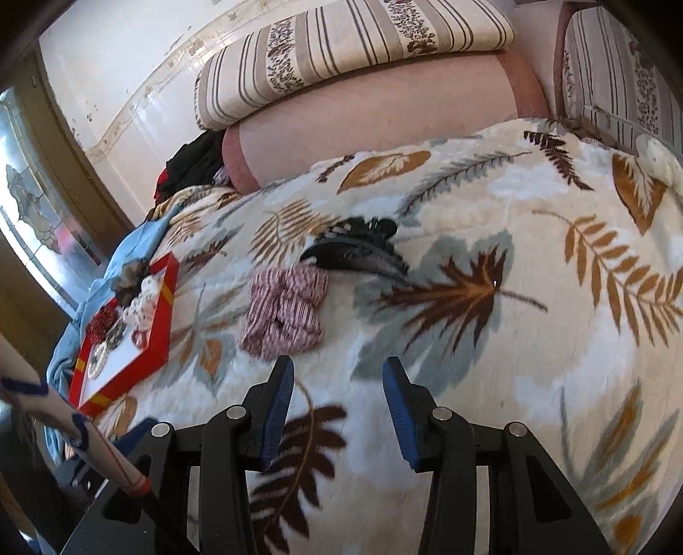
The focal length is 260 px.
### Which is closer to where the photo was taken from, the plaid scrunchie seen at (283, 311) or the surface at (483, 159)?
the plaid scrunchie seen at (283, 311)

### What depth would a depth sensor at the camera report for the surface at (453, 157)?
roughly 13 inches

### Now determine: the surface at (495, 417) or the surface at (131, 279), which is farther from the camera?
the surface at (131, 279)

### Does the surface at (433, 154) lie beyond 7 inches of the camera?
yes

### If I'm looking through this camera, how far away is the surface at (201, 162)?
roughly 26 inches

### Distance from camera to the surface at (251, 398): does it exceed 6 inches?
no

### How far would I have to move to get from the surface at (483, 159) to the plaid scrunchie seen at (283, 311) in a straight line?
roughly 13 inches

